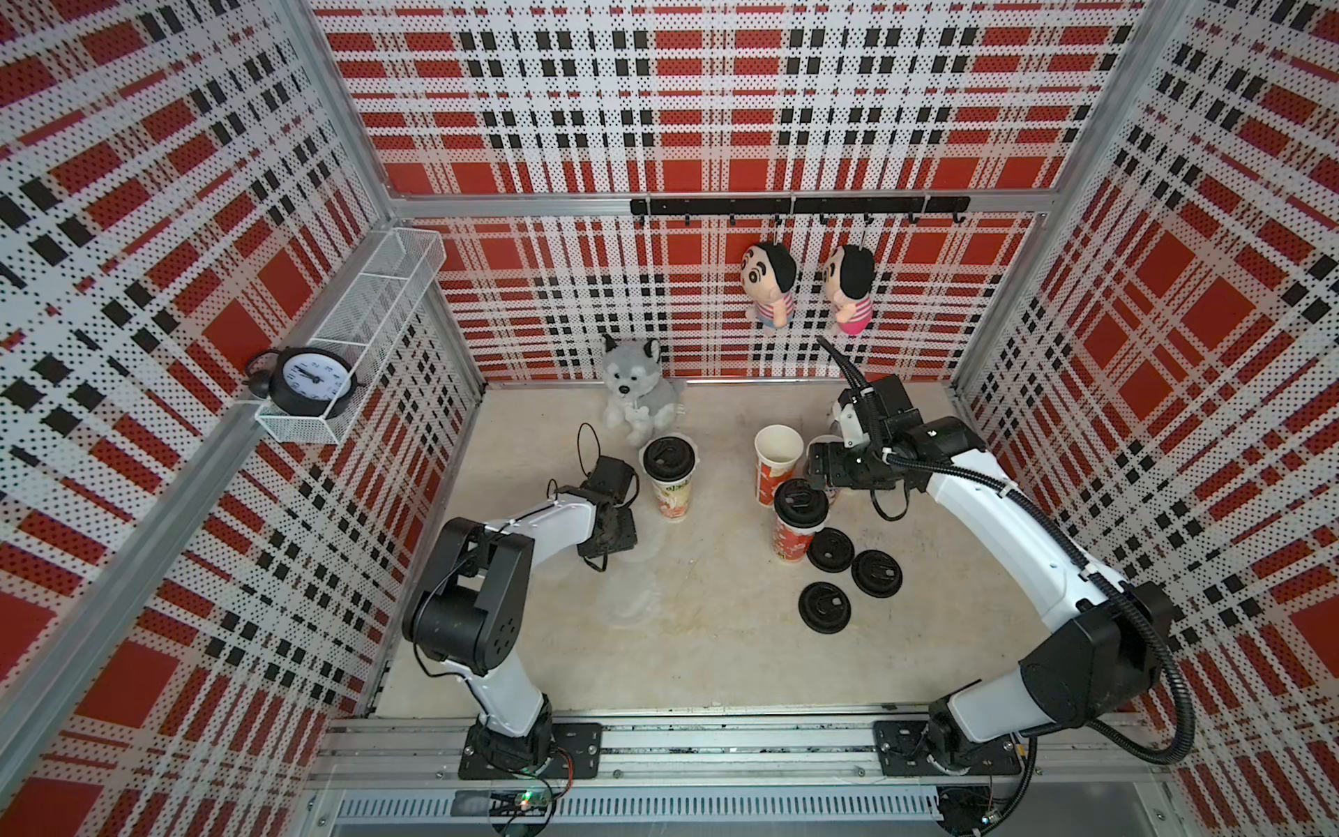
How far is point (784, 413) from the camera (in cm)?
117.9
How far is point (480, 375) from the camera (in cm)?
125.8
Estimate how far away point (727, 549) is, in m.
0.954
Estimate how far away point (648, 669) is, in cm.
83.3
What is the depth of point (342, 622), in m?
0.807
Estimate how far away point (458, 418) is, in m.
1.212
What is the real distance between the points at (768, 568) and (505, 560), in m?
0.562
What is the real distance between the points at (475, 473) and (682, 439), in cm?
48.2
